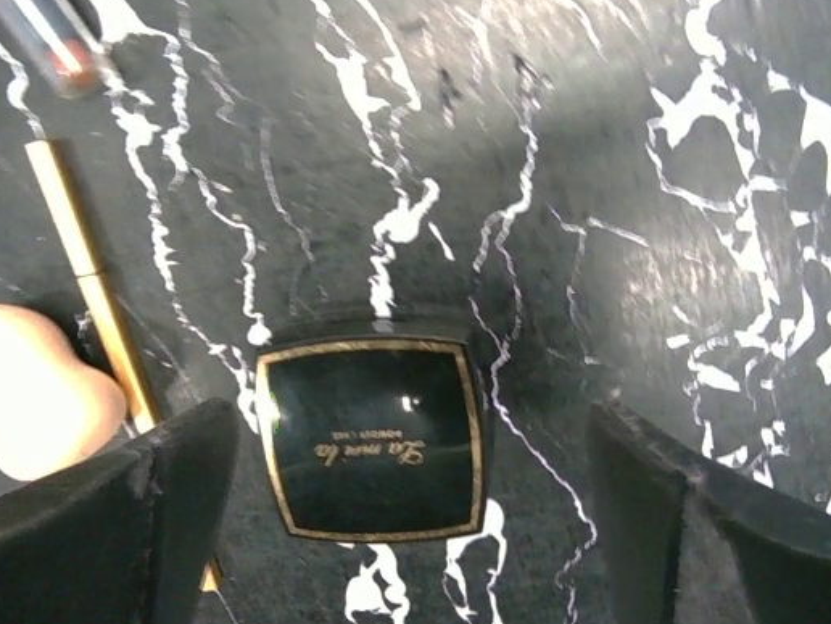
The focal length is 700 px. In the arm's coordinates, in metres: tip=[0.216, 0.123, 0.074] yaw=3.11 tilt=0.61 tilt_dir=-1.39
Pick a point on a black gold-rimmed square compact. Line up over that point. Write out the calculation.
Black gold-rimmed square compact: at (374, 410)
Where the gripper would land: (436, 352)
Gap right in the image ~ -0.017 m
Gap up in the image ~ -0.017 m
Image right, in the arm's axes = (cos(yaw), sin(yaw)) = (cos(3.11), sin(3.11)) = (-1.000, 0.032)
Image up, in the arm's axes = (-sin(yaw), cos(yaw)) = (-0.032, -1.000)
Move = gap right * image right + gap up * image up = -0.017 * (-1.000, 0.032) + (-0.017) * (-0.032, -1.000) = (0.018, 0.016) m
Goal = tip + move = (0.216, 0.123) + (0.018, 0.016) = (0.234, 0.139) m
Distance to move = sqrt(0.018**2 + 0.016**2) = 0.024 m
Already lined up (within 0.02 m)? 0.024 >= 0.02, so no
